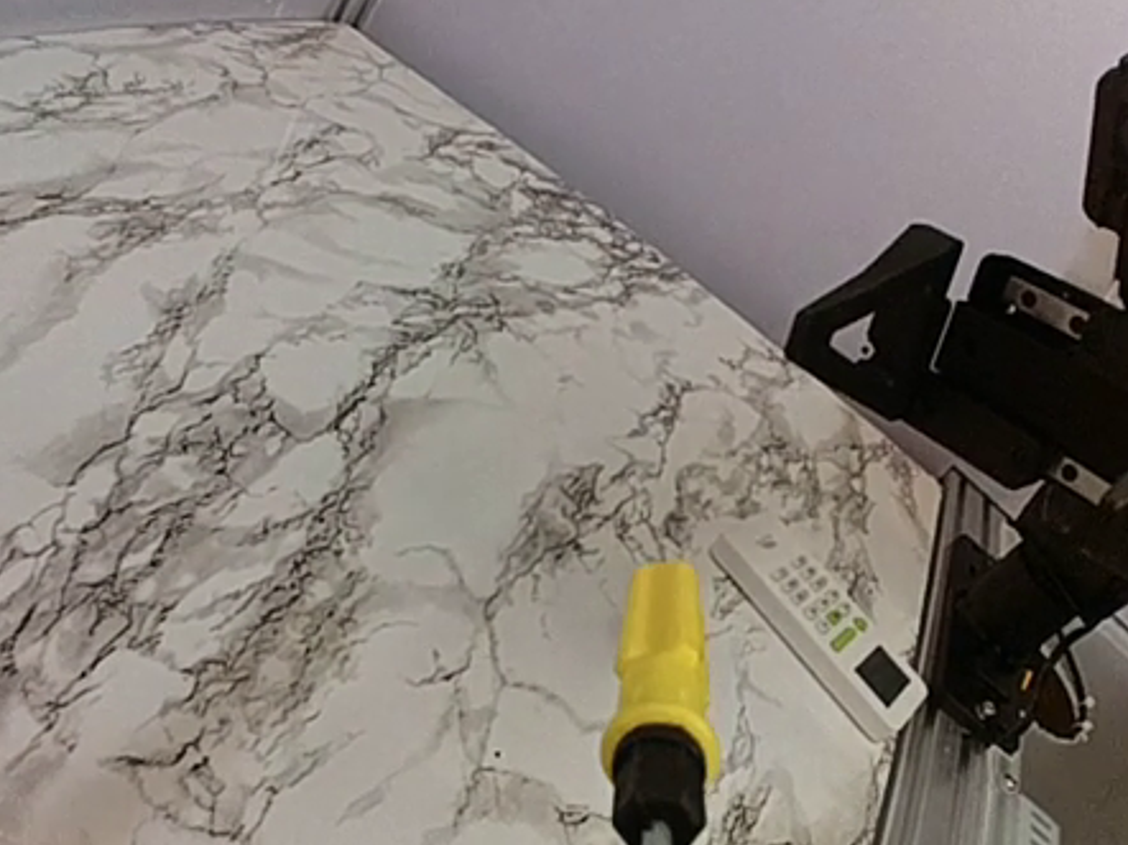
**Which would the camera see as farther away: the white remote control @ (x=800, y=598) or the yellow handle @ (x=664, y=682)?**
Farther: the white remote control

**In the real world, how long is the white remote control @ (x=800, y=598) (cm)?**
It's 13.4 cm long.

